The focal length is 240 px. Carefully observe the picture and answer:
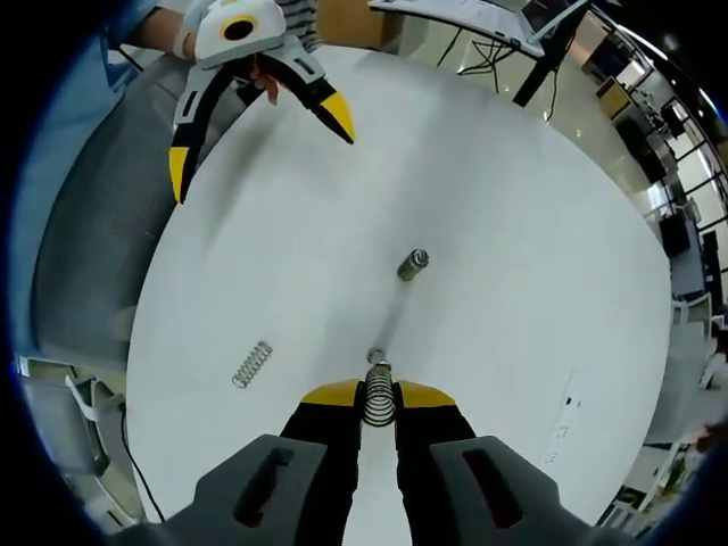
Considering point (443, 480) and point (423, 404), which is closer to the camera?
point (443, 480)

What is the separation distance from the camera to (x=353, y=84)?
27.9 centimetres

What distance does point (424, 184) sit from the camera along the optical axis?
250 mm

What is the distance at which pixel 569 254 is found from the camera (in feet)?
0.838

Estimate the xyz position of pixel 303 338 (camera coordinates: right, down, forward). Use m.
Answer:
(-0.065, 0.055, 0.209)

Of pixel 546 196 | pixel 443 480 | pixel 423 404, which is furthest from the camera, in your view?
pixel 546 196

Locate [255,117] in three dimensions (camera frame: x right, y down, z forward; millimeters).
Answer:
(-167, -227, 254)

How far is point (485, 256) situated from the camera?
240mm

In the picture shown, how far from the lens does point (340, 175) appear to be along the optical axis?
0.244 meters

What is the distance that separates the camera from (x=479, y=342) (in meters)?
0.222

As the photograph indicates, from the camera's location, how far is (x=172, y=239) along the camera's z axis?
0.214 meters

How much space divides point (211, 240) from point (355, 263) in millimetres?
163

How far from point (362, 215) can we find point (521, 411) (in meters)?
0.286

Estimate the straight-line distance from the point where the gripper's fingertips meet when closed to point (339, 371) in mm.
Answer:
91

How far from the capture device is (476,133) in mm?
278

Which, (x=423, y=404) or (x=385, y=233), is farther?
(x=385, y=233)

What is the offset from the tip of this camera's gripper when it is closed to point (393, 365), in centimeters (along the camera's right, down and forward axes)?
(1.3, 1.8, 8.5)

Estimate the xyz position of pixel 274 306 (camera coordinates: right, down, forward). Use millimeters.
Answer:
(-93, 26, 212)

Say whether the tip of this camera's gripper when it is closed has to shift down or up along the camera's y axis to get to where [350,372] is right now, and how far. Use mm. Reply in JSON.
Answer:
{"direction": "down", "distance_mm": 24}

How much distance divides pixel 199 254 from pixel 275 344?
133 millimetres

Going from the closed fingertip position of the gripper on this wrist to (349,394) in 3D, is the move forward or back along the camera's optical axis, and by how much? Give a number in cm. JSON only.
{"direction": "back", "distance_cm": 3.0}

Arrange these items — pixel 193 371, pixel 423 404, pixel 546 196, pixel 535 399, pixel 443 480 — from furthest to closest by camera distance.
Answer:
1. pixel 546 196
2. pixel 535 399
3. pixel 193 371
4. pixel 423 404
5. pixel 443 480

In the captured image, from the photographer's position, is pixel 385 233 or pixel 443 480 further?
pixel 385 233

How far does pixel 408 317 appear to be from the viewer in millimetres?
221

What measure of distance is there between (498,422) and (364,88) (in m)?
0.477

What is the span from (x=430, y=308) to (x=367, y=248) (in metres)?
0.083

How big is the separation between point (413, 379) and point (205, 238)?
0.264 meters
